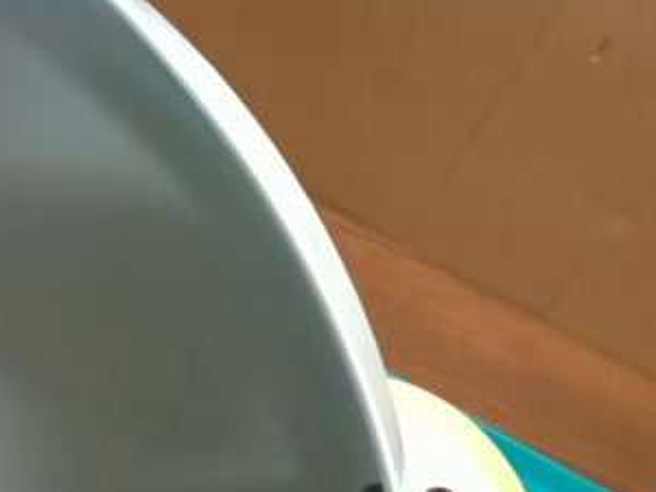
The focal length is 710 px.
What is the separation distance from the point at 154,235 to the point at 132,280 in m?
0.010

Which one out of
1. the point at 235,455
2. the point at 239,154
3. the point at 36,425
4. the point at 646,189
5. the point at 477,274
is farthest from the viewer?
the point at 477,274

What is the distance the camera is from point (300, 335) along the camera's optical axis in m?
0.097

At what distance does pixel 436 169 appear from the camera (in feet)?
1.944

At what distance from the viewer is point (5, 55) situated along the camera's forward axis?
0.103m

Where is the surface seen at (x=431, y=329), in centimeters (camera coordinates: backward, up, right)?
(-56.5, -6.7, 8.5)

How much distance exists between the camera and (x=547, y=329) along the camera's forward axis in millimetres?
633

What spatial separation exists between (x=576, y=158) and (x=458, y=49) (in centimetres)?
12.9

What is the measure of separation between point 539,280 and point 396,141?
180 mm

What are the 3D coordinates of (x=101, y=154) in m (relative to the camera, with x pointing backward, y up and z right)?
(-0.103, 0.013, -0.031)

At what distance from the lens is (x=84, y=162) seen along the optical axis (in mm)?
106

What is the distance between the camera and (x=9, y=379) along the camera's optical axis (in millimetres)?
131

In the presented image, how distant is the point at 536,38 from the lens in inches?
20.31

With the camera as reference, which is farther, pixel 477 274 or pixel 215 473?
pixel 477 274

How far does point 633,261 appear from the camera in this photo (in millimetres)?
587

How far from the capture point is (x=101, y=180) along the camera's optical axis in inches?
4.15

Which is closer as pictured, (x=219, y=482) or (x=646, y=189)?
(x=219, y=482)

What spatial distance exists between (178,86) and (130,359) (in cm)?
4.8

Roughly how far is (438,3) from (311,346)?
47.7 centimetres

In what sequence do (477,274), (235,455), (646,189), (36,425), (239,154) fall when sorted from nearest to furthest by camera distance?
1. (239,154)
2. (235,455)
3. (36,425)
4. (646,189)
5. (477,274)

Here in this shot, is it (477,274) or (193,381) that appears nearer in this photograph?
(193,381)

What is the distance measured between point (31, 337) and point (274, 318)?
51 mm

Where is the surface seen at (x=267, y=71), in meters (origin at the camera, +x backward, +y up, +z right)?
(-0.589, 0.142, -0.047)
